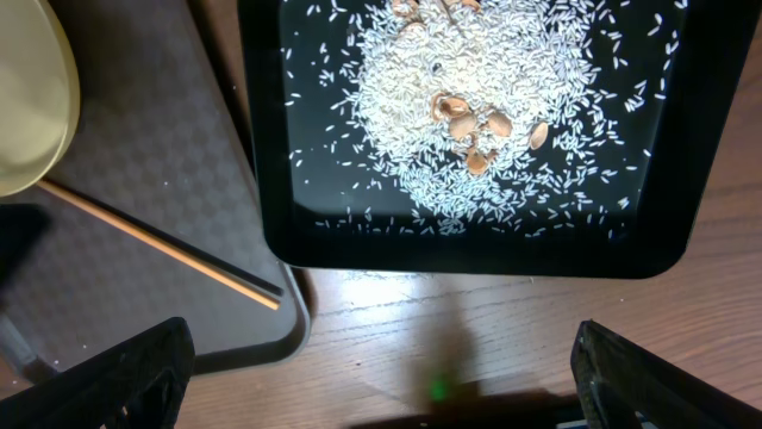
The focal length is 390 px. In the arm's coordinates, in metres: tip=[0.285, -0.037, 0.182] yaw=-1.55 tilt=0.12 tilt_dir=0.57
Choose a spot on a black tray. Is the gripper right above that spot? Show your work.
Black tray: at (675, 129)
Going straight down, the gripper lands at: (395, 176)
Error right in the image ≈ 0.178 m
Error up in the image ≈ 0.037 m
Image right, in the arm's axes = (cos(yaw), sin(yaw)) = (cos(-1.55), sin(-1.55)) = (0.021, -1.000)
Image up, in the arm's axes = (-sin(yaw), cos(yaw)) = (1.000, 0.021)
Move = error right × image right + error up × image up = 0.178 × (0.021, -1.000) + 0.037 × (1.000, 0.021) = (0.041, -0.177) m
Goal = tip + move = (0.285, -0.037) + (0.041, -0.177) = (0.326, -0.214) m
Distance to move = √(0.041² + (-0.177)²) = 0.182 m
Lined up (within 0.02 m)? 0.182 ≥ 0.02, so no
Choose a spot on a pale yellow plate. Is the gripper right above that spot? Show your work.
Pale yellow plate: at (38, 69)
Going straight down, the gripper lands at: (395, 176)
Error right in the image ≈ -0.254 m
Error up in the image ≈ 0.071 m
Image right, in the arm's axes = (cos(yaw), sin(yaw)) = (cos(-1.55), sin(-1.55)) = (0.021, -1.000)
Image up, in the arm's axes = (-sin(yaw), cos(yaw)) = (1.000, 0.021)
Move = error right × image right + error up × image up = -0.254 × (0.021, -1.000) + 0.071 × (1.000, 0.021) = (0.066, 0.255) m
Goal = tip + move = (0.285, -0.037) + (0.066, 0.255) = (0.351, 0.218) m
Distance to move = √(0.066² + 0.255²) = 0.263 m
Lined up (within 0.02 m)? 0.263 ≥ 0.02, so no
